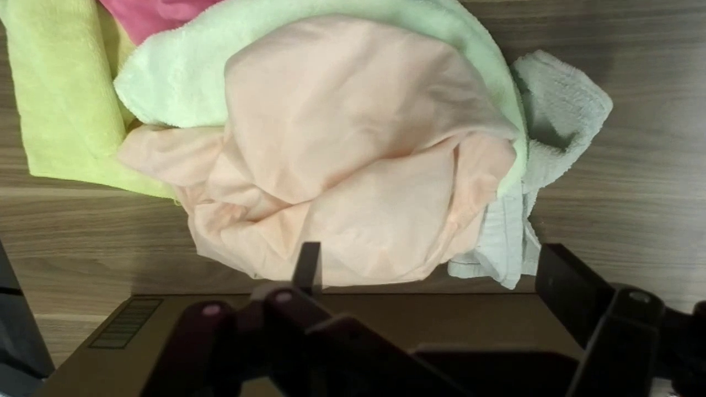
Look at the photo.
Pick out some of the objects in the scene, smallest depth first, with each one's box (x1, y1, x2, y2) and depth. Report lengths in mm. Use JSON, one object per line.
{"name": "peach cloth", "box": [119, 15, 519, 286], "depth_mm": 246}
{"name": "gray towel", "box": [448, 51, 613, 289], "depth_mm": 277}
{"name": "light green towel", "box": [115, 0, 527, 195], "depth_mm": 314}
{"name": "yellow towel", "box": [0, 0, 173, 197], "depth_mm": 322}
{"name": "cardboard box", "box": [35, 294, 581, 397], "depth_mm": 378}

